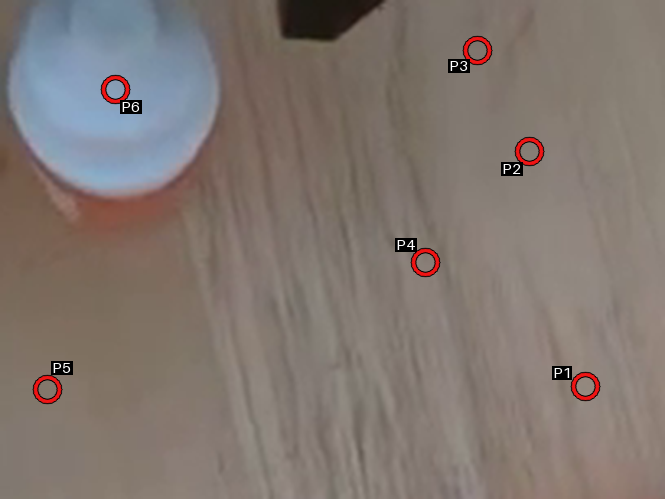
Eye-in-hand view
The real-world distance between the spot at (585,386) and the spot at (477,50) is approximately 0.040 m.
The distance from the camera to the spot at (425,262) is 0.119 m.
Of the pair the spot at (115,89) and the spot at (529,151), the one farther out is the spot at (529,151).
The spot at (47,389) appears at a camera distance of 0.110 m.
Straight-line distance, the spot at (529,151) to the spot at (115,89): 0.058 m.
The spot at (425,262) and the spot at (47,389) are 0.044 m apart.
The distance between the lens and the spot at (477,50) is 0.122 m.
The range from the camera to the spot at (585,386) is 0.122 m.
